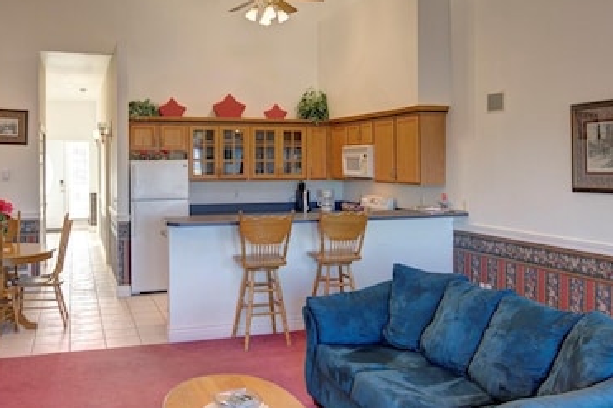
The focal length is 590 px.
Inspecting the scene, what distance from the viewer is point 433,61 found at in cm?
589

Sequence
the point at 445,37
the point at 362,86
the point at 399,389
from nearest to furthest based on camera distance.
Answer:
1. the point at 399,389
2. the point at 445,37
3. the point at 362,86

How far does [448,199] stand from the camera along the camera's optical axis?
608cm

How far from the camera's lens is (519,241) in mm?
5214

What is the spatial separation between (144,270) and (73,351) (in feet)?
7.24

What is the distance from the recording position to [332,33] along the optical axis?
7.80 m

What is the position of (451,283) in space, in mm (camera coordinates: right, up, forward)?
(882, -477, 3643)

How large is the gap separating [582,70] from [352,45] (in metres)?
3.27

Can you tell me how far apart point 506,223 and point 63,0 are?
582 cm

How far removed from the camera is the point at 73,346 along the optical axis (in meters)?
5.19

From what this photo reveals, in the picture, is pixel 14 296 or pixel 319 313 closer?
pixel 319 313

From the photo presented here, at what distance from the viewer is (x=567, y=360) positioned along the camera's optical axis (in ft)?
8.40

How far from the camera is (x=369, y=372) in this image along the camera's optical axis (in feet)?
10.5

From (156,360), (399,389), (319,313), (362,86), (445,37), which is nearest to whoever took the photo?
(399,389)

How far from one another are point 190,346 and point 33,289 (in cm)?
266

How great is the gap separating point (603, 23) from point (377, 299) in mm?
2645

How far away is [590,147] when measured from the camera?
4500 mm

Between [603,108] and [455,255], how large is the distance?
215cm

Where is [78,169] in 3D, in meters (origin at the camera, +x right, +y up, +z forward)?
(-5.63, 0.87, 14.56)

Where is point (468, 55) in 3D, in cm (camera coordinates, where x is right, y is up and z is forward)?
(157, 145, 573)

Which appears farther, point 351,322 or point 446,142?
point 446,142

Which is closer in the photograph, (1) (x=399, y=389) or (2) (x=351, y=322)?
(1) (x=399, y=389)

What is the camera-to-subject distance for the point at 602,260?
4.46m
